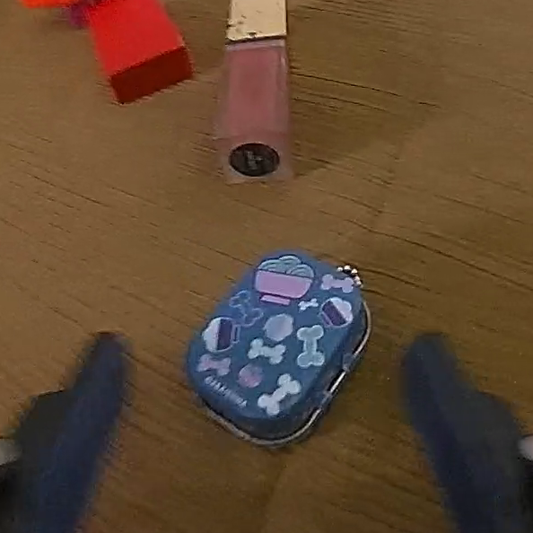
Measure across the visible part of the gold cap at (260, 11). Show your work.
True size ≈ 2.1 cm
Edge pixels: (229, 13), (286, 11)
Size in pixels = √((286 − 229)² + (13 − 11)²) = 57 px
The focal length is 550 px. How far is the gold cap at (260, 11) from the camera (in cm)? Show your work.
Depth = focal length × true size ÷ size in pixels = 550 × 2.1 ÷ 57 = 20.3 cm
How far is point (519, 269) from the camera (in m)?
0.15
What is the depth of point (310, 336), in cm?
11.2
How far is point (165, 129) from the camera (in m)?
0.19
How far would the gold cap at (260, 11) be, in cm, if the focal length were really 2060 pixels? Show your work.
Depth = focal length × true size ÷ size in pixels = 2060 × 2.1 ÷ 57 = 75.9 cm
